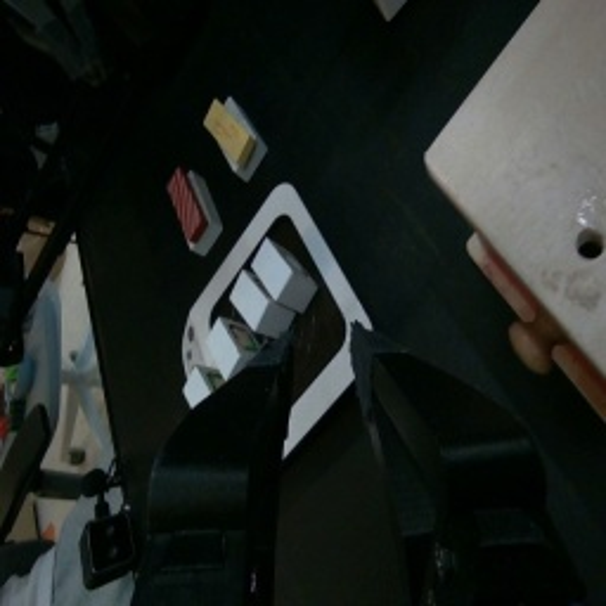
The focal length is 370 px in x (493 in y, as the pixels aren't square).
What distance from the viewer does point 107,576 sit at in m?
0.37

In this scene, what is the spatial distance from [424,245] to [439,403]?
20.7 cm

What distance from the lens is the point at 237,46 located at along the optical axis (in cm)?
48.5

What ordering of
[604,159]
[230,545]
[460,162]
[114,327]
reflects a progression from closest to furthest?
[230,545], [604,159], [460,162], [114,327]

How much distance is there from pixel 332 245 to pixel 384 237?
0.05m

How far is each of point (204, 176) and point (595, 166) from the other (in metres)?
0.41

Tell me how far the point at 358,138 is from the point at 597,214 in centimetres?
22.5

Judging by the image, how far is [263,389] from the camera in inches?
3.88

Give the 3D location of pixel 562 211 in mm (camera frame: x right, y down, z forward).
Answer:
(102, -27, 145)

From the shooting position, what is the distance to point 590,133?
0.14m

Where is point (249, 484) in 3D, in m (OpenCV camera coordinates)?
(-0.010, 0.026, 0.071)

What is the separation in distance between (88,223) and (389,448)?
0.70 meters

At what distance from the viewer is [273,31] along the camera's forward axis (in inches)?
17.55

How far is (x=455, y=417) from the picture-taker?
0.262ft

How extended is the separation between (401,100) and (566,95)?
180 mm

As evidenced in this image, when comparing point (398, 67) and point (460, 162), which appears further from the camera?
point (398, 67)

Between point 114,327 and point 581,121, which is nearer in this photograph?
point 581,121

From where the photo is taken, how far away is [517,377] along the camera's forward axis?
0.22 metres

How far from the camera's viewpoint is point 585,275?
0.14 m

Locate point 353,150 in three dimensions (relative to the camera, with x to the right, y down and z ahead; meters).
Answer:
(0.046, -0.104, 0.336)

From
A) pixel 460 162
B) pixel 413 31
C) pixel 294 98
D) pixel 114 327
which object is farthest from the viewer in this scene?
pixel 114 327

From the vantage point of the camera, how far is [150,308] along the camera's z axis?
18.93 inches
